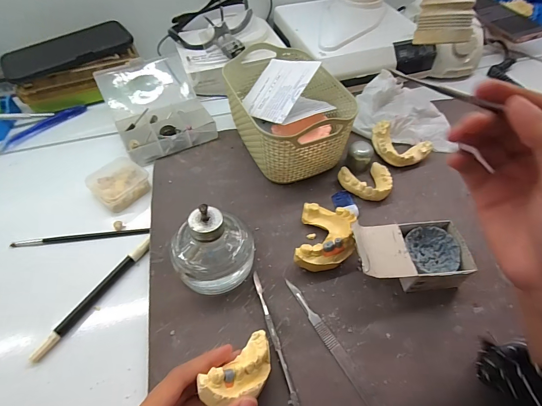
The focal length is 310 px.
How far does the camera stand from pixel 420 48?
18.03 inches

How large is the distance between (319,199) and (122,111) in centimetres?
28.7

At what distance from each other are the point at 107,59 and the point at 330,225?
392mm

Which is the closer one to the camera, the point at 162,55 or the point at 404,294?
the point at 404,294

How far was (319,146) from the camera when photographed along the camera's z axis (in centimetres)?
33.3

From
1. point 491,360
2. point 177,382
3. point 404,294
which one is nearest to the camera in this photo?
point 177,382

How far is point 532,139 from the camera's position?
17.6cm

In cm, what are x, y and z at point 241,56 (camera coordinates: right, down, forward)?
(-3.8, -18.6, 39.6)

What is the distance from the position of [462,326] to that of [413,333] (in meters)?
0.04

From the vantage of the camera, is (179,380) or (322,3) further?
(322,3)

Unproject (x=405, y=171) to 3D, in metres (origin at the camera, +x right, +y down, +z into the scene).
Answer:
(0.167, -0.039, 0.387)

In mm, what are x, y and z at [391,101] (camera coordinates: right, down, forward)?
(174, -147, 449)

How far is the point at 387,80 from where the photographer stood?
17.05 inches

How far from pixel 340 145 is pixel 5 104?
1.503 feet

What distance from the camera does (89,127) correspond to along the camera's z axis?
0.46 meters

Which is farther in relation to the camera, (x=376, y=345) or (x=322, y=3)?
(x=322, y=3)

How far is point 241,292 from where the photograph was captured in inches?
11.59

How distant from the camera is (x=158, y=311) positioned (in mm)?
281

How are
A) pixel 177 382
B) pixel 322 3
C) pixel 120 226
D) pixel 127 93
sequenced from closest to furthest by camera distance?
pixel 177 382
pixel 120 226
pixel 127 93
pixel 322 3

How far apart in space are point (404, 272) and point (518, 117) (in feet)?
0.47

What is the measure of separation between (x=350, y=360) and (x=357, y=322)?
0.03 meters

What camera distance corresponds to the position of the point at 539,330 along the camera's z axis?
216mm

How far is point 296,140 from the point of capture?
0.31 meters
